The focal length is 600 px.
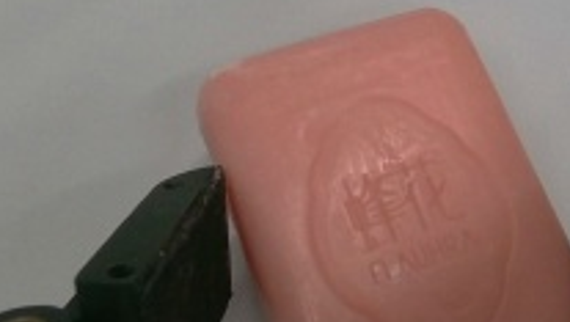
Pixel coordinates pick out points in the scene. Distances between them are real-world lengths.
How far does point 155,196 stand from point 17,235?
5.3 cm

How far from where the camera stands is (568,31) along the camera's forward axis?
0.140 meters

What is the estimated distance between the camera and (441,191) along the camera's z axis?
0.097 metres

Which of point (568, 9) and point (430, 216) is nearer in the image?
point (430, 216)

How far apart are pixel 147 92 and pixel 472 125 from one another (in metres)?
0.072

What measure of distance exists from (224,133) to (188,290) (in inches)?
1.33

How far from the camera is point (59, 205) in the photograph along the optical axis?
128 mm

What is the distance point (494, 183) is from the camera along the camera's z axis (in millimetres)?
98

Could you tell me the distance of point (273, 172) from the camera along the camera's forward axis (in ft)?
0.329

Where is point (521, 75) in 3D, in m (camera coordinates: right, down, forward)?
(0.056, -0.020, 0.136)

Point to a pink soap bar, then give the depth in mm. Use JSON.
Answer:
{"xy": [411, 257], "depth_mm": 94}

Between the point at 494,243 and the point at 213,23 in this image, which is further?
the point at 213,23

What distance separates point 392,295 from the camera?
3.63 inches

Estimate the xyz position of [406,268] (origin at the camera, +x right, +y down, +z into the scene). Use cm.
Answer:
(1.9, 1.7, 9.3)

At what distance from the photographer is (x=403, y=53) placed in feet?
0.350

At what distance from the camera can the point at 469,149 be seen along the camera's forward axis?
0.100 metres

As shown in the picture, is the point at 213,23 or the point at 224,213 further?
the point at 213,23

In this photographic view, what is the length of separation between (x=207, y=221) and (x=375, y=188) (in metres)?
0.028
